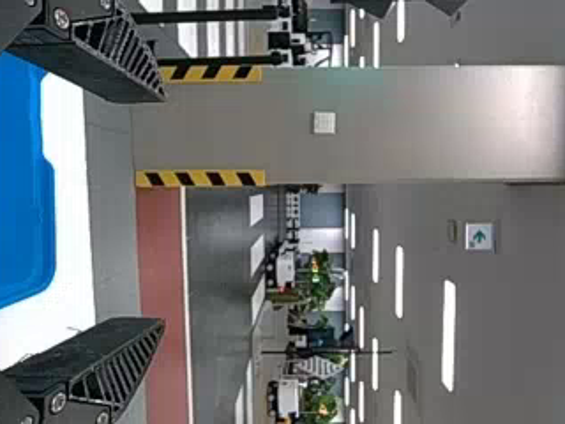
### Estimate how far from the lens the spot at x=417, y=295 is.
5.54 metres.

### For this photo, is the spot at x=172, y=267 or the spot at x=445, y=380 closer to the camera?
The spot at x=172, y=267.

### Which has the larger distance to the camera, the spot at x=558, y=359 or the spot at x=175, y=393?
The spot at x=175, y=393.

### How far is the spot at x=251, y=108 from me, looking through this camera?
2.31 metres.

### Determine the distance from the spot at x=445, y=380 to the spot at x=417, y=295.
1.41 metres.

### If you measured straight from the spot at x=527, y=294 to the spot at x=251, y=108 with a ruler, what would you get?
2.40 metres.

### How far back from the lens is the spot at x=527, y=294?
2.74 metres.

